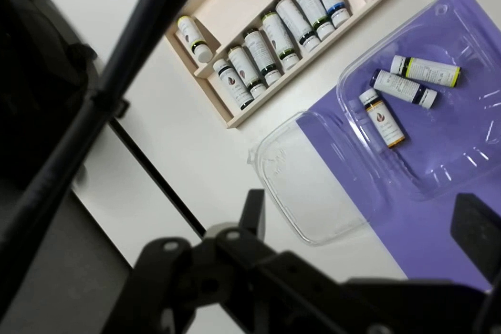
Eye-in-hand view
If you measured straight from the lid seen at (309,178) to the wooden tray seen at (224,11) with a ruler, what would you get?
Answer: Approx. 26.5 cm
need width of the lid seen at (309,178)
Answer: Approx. 14.5 cm
